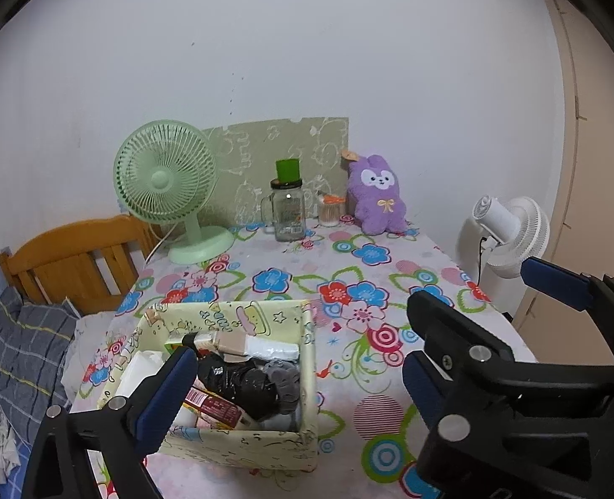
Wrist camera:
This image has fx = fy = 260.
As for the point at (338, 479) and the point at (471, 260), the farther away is the point at (471, 260).
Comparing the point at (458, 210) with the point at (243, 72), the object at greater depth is the point at (458, 210).
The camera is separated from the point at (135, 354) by 8.0 in.
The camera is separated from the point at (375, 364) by 11.6 in.
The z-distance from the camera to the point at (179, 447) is 6.1 in.
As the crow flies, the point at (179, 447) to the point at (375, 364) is 9.6 in.
